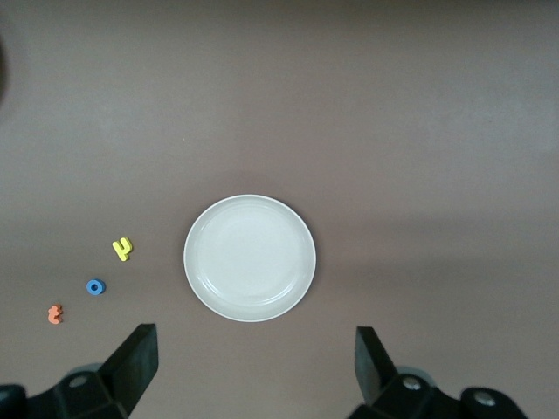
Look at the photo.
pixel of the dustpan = No dustpan in view
